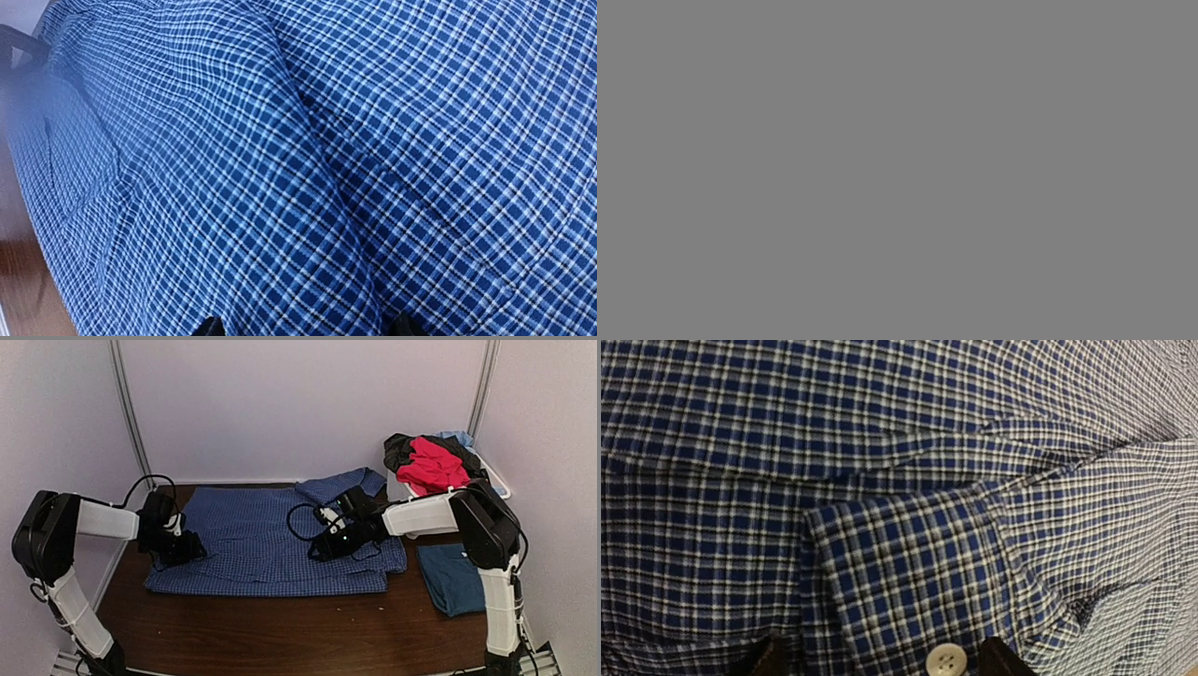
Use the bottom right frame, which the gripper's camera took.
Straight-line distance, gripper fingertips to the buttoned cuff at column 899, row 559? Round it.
I estimate 0.03 metres.
